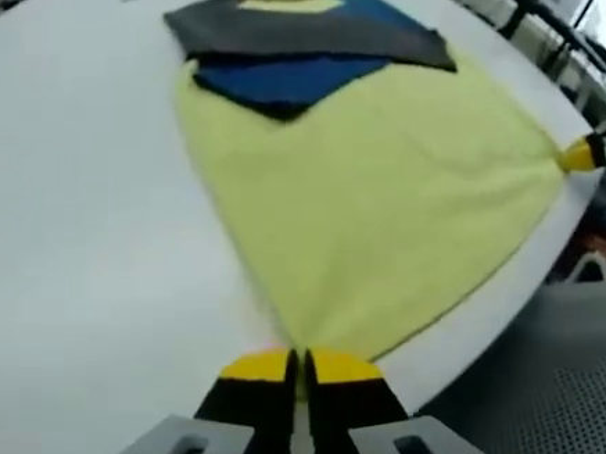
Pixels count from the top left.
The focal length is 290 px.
Which is nearer in depth, the surface at column 290, row 374 or the surface at column 78, row 153?
Answer:
the surface at column 290, row 374
Check which of the surface at column 82, row 196 and the surface at column 279, row 46 is farther from the camera.
Answer:
the surface at column 279, row 46
When you look at this photo, can you tell me which of the two, the surface at column 513, row 35 or the surface at column 168, row 357, is positioned farther away from the camera that took it?
Answer:
the surface at column 513, row 35
how far between the surface at column 279, row 46 and the surface at column 78, row 153
Measure in millimetres. Roughly is fine.
Answer:
~190 mm
